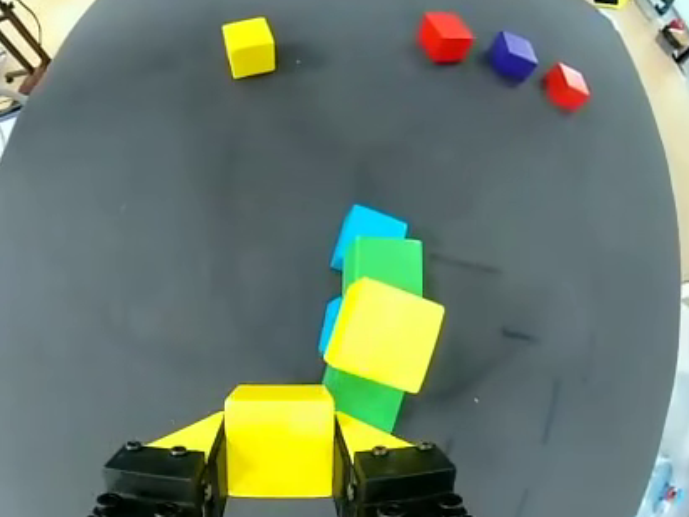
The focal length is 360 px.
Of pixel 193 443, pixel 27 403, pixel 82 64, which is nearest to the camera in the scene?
pixel 193 443

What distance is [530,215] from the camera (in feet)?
0.761

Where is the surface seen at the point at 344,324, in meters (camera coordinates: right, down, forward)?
(0.000, 0.021, 0.112)

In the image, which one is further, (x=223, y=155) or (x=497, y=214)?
(x=497, y=214)

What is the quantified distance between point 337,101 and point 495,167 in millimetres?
119

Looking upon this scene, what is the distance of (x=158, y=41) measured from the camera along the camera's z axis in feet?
0.722

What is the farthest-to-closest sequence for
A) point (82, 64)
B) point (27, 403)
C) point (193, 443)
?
point (82, 64), point (27, 403), point (193, 443)

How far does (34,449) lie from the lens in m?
0.145

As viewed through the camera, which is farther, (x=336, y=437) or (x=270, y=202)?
(x=270, y=202)

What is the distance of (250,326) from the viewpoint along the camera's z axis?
0.188 m

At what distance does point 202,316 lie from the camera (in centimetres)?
18.5

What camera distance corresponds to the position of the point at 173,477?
54 millimetres

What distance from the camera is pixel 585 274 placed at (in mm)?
232

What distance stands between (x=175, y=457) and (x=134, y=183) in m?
0.188

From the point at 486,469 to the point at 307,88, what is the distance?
28.3cm

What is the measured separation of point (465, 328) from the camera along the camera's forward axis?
0.207 meters

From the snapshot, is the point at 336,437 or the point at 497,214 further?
the point at 497,214

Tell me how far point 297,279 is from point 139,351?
0.102m

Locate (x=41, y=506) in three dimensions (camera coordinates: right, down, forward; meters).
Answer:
(-0.212, 0.177, 0.134)

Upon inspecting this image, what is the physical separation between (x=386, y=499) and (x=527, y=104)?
30.6 centimetres

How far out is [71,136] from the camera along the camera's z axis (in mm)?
194

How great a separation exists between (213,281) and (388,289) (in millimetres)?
117

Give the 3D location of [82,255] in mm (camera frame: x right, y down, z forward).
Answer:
(-163, -5, 180)
